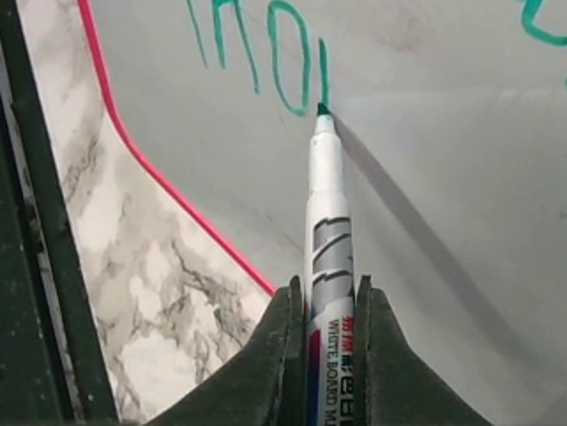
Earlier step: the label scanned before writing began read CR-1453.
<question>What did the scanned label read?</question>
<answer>The scanned label read CR-1453.</answer>
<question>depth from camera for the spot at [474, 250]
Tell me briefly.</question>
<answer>Maybe 16.9 centimetres.</answer>
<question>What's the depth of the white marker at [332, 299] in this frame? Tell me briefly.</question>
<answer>13.1 centimetres, roughly.</answer>
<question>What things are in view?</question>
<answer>Marker, gripper fingers, whiteboard, green writing, marble-patterned surface, dark strip</answer>
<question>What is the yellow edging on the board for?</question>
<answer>The board's edging is pinkish red, not yellow, and it runs along the board's border.</answer>
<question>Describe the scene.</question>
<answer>A dark gripper holds a white marker with its tip against a whiteboard, partway through green handwriting. The board has a pinkish-red edge and lies on a marble-patterned surface. A dark strip runs along the left side.</answer>
